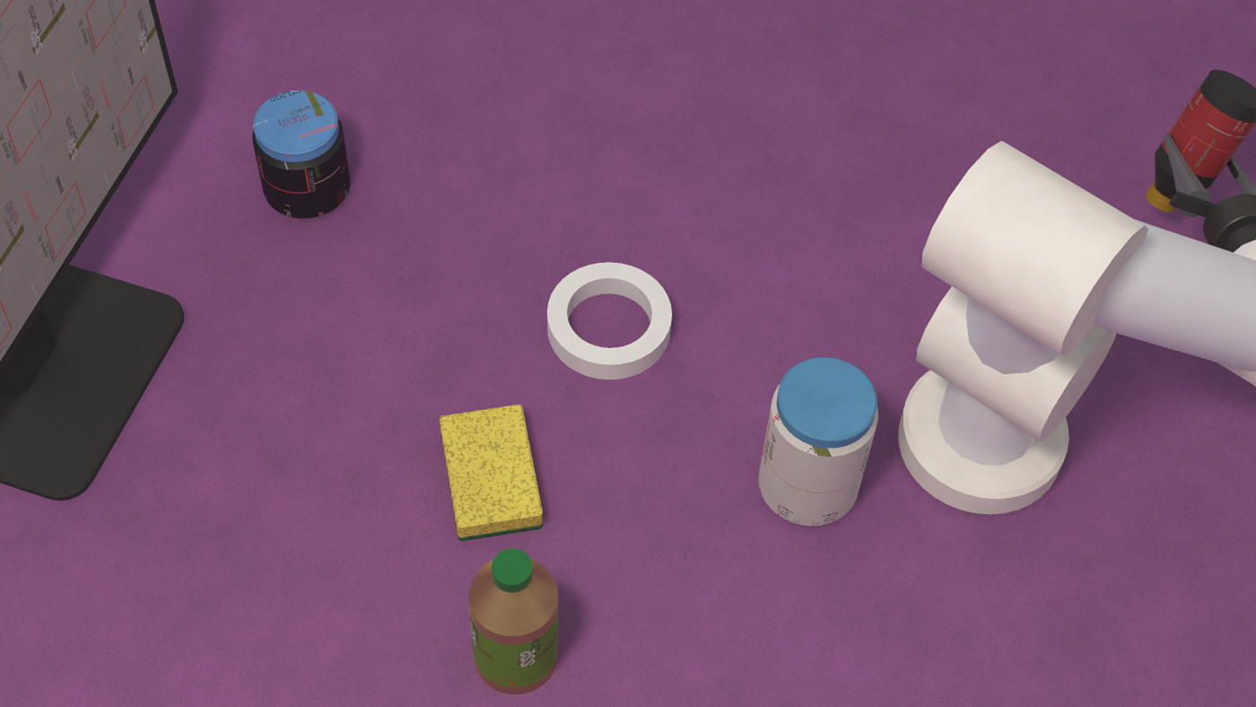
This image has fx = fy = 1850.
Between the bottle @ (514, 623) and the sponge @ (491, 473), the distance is 0.20 m.
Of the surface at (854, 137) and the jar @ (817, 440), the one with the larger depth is the surface at (854, 137).
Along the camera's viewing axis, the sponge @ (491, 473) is 1.55 m out.
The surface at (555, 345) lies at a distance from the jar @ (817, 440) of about 0.30 m.
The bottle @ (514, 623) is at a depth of 1.37 m.
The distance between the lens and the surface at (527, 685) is 1.46 m.
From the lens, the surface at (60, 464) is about 1.56 m away.
